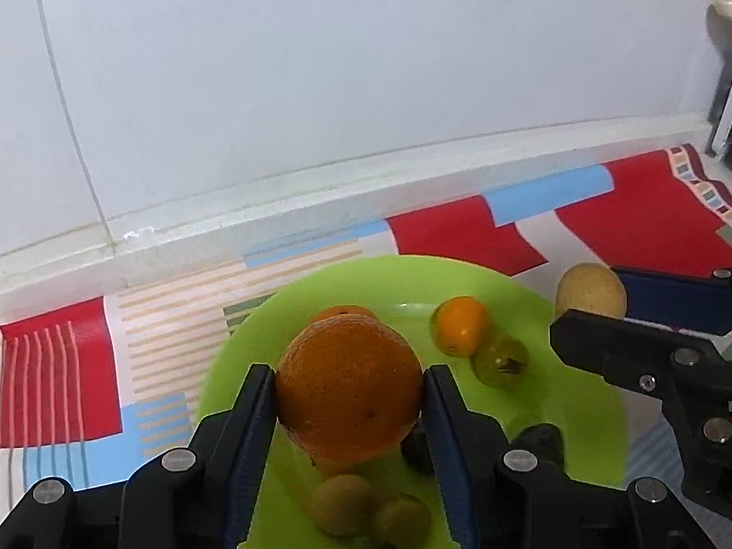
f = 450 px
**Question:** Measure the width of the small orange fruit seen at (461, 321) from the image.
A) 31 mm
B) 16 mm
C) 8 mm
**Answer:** A

